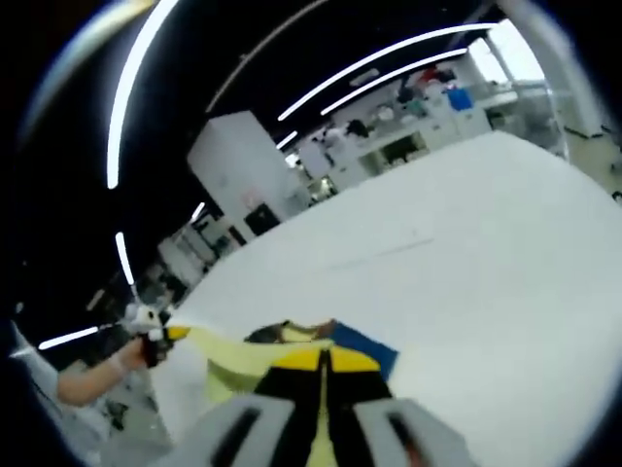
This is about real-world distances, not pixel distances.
The Euclidean distance from the spot at pixel (490, 306) to the spot at pixel (354, 191) measures 83.3 centimeters.
The photo places the spot at pixel (430, 316) at a depth of 22.4 centimeters.
Between the spot at pixel (230, 123) and the spot at pixel (354, 191), the one closer to the camera is the spot at pixel (354, 191).
Of the two, the spot at pixel (490, 306) and the spot at pixel (406, 253), the one nearest the camera is the spot at pixel (490, 306).
The scene depth at the spot at pixel (289, 216) is 298.6 centimeters.
